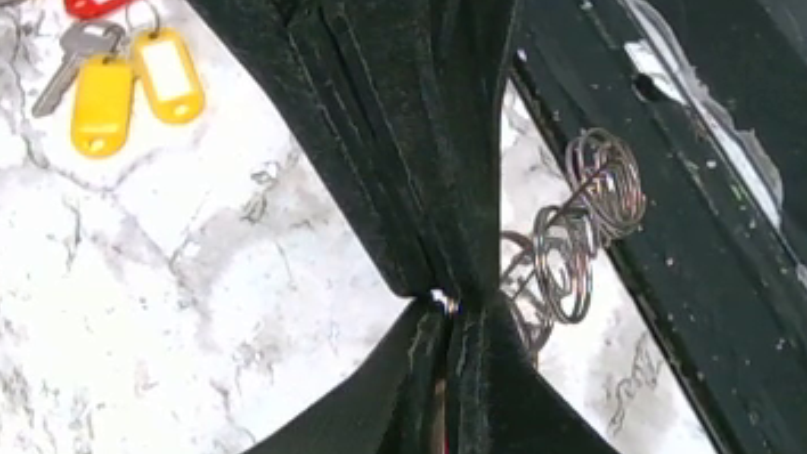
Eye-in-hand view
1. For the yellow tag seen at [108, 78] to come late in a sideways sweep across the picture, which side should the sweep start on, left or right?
Right.
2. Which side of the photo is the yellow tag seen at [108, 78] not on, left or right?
Right.
